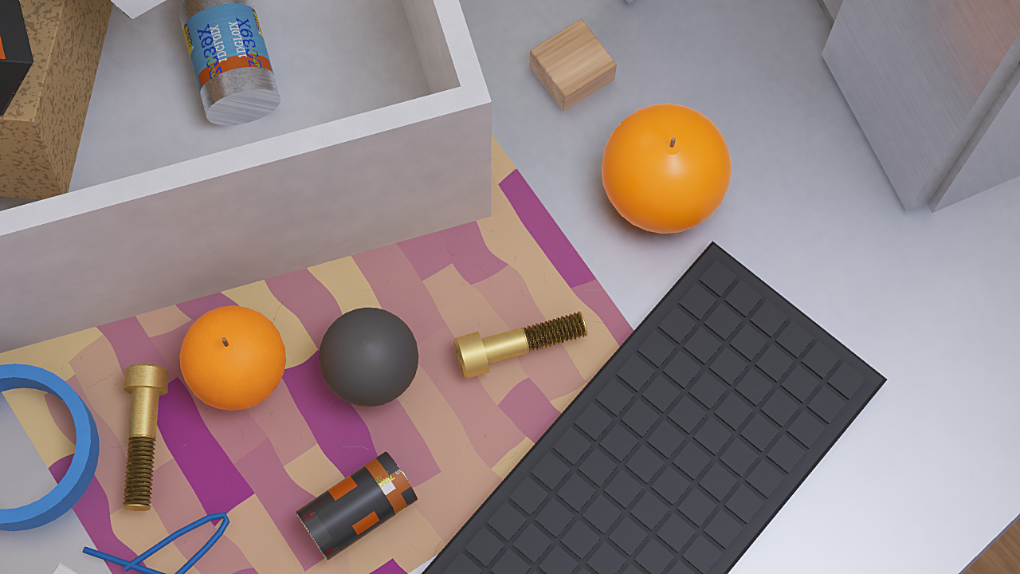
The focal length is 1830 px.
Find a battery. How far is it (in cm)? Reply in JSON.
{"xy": [357, 505], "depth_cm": 101.1}
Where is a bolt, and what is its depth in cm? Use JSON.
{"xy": [142, 430], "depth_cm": 103.5}
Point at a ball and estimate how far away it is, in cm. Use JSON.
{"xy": [368, 356], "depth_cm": 101.3}
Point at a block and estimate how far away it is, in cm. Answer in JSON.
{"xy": [572, 64], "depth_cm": 110.5}
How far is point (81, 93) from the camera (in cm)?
105.9
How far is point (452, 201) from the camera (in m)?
1.055
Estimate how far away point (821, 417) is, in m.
1.046
